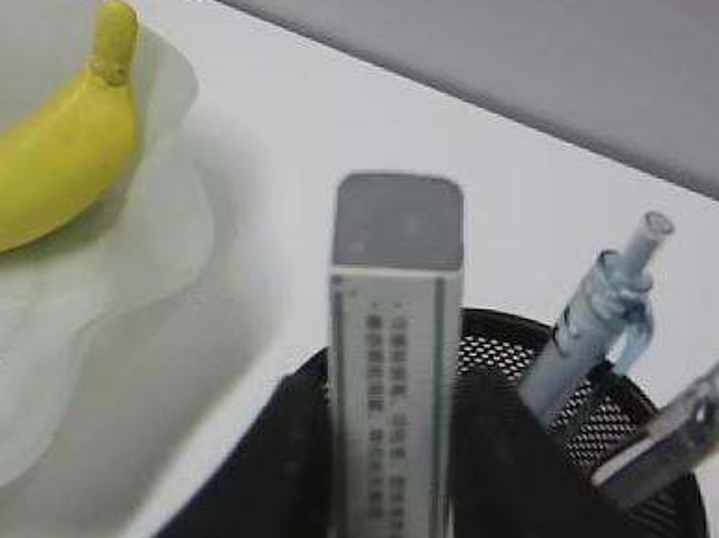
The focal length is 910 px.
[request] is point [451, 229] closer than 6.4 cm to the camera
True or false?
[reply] False.
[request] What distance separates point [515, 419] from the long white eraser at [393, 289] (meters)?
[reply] Estimated: 0.020 m.
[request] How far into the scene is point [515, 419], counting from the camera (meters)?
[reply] 0.103 m or so.
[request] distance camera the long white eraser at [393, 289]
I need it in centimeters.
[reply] It's 10.6 cm away.
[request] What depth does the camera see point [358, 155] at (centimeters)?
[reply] Roughly 33.4 cm from the viewpoint.
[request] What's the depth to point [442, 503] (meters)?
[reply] Estimated at 0.115 m.
